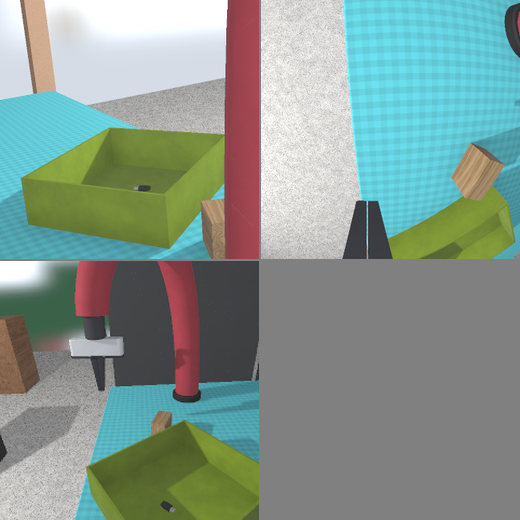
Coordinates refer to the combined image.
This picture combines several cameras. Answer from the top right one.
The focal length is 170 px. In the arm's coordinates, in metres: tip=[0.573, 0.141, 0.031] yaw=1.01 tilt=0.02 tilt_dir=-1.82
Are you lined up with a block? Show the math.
Block: pixel (477, 172)
Where the gripper would land: (368, 142)
Offset right in the image ≈ 0.136 m
Offset up in the image ≈ -0.025 m
Image right, in the arm's axes = (cos(yaw), sin(yaw)) = (cos(1.01), sin(1.01)) = (0.532, 0.847)
Image up, in the arm's axes = (-sin(yaw), cos(yaw)) = (-0.847, 0.532)
Move = offset right × image right + offset up × image up = 0.136 × (0.532, 0.847) + (-0.025) × (-0.847, 0.532) = (0.094, 0.102) m
Target = tip + move = (0.573, 0.141) + (0.094, 0.102) = (0.667, 0.243) m
Distance to move = √(0.094² + 0.102²) = 0.139 m
Lined up (within 0.02 m)? 0.139 ≥ 0.02, so no
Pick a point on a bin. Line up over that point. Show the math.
Bin: pixel (453, 229)
Where the gripper would land: (368, 142)
Offset right in the image ≈ 0.132 m
Offset up in the image ≈ -0.129 m
Image right, in the arm's axes = (cos(yaw), sin(yaw)) = (cos(1.01), sin(1.01)) = (0.532, 0.847)
Image up, in the arm's axes = (-sin(yaw), cos(yaw)) = (-0.847, 0.532)
Move = offset right × image right + offset up × image up = 0.132 × (0.532, 0.847) + (-0.129) × (-0.847, 0.532) = (0.179, 0.043) m
Target = tip + move = (0.573, 0.141) + (0.179, 0.043) = (0.752, 0.184) m
Distance to move = √(0.179² + 0.043²) = 0.184 m
Lined up already (within 0.02 m)? 0.184 ≥ 0.02, so no
